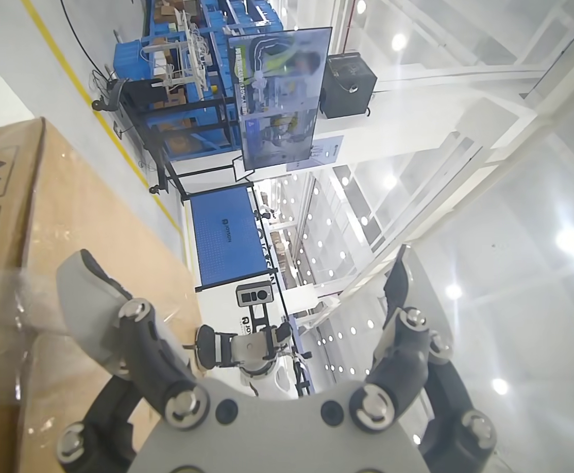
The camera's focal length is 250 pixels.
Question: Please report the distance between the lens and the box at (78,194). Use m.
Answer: 0.14 metres

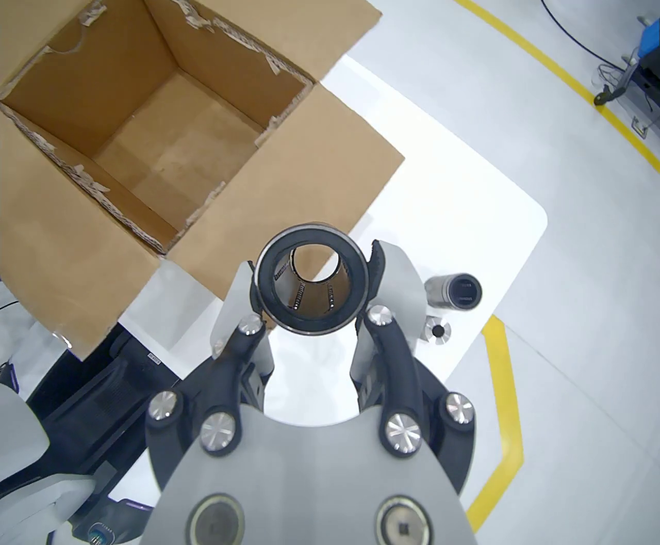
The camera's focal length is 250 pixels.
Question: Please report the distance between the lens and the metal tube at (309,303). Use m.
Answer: 0.12 metres

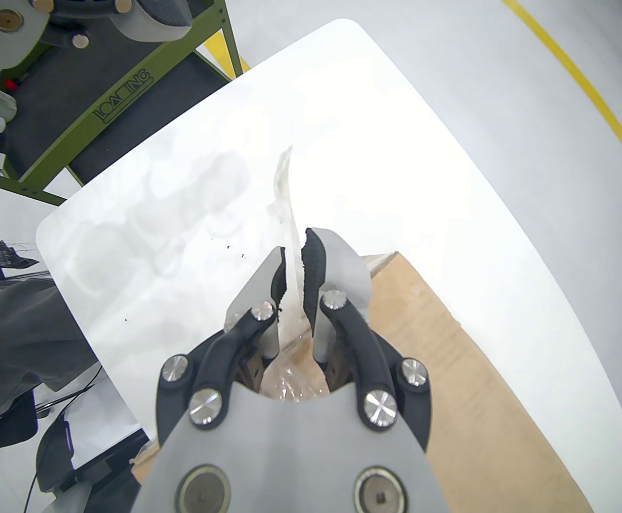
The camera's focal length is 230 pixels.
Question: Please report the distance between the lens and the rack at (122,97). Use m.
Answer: 0.48 metres

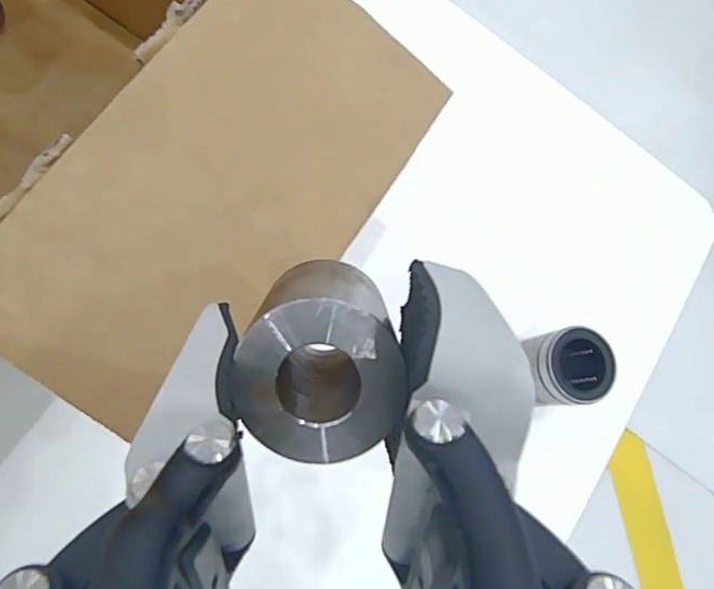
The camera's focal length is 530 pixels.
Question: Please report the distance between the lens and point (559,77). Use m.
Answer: 1.31 metres

